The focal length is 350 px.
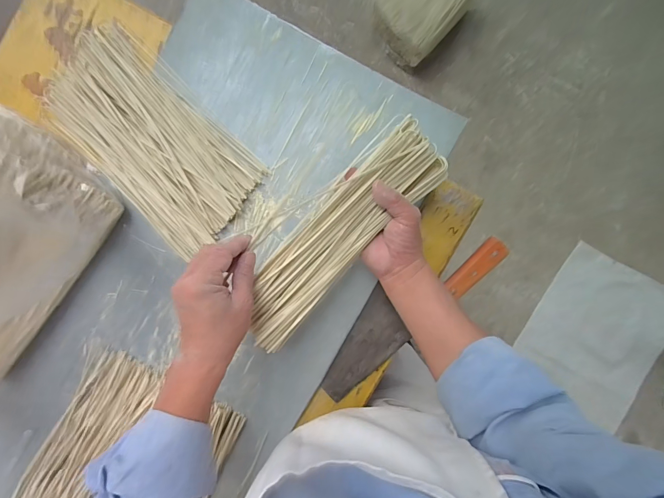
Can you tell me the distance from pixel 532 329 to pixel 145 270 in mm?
1313

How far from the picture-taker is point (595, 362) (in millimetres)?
1246

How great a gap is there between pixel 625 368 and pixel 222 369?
1.498m

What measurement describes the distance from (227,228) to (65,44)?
33.6 centimetres

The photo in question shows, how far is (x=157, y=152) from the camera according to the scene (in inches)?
17.95

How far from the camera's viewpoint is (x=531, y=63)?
121.1cm

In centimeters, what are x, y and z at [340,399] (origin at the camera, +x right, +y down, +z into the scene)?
(1.2, 20.9, 48.2)

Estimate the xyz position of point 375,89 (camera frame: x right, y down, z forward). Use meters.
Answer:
(0.057, -0.210, 0.456)

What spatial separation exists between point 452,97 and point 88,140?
1.147 meters

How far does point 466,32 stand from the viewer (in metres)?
1.196

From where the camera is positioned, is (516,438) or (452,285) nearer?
(516,438)

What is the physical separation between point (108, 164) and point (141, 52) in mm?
155

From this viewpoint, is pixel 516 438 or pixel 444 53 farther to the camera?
pixel 444 53

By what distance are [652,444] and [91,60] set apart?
204.1 cm

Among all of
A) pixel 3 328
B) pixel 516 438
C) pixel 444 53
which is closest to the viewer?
pixel 516 438

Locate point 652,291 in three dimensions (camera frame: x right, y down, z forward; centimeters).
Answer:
(114.2, 15.0, 123.9)

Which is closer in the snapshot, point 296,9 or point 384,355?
point 384,355

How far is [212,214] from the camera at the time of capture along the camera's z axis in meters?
0.463

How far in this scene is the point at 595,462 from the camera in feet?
0.764

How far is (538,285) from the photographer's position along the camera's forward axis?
1.291 m

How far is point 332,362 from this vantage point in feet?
1.562

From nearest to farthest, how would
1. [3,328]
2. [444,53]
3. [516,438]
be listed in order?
[516,438], [3,328], [444,53]

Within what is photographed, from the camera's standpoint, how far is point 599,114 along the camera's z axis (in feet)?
3.990
